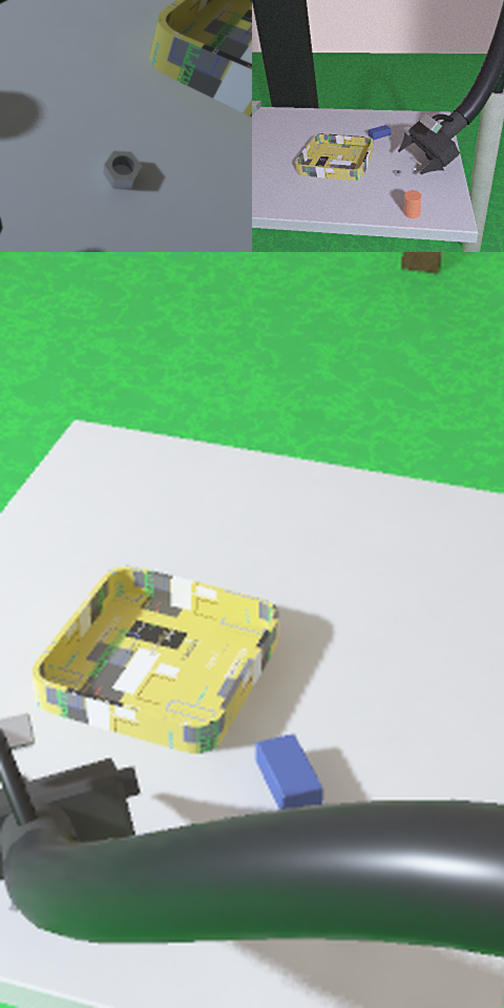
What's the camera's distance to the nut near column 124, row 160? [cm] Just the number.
13.8

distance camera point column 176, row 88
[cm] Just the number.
18.4

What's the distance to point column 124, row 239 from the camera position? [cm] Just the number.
11.8

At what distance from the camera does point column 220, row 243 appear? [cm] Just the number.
12.3

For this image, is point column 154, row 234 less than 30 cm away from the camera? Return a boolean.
true

